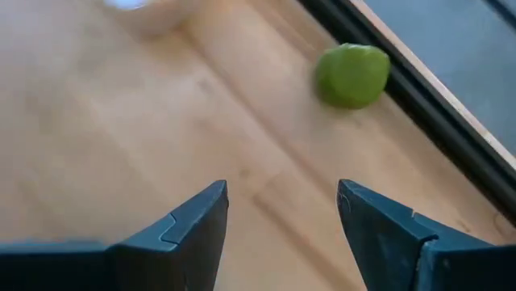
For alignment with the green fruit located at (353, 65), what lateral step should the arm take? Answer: 5.0 centimetres right.
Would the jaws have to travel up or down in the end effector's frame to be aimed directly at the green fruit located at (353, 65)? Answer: Up.
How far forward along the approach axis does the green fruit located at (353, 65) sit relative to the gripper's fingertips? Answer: About 8.6 centimetres.
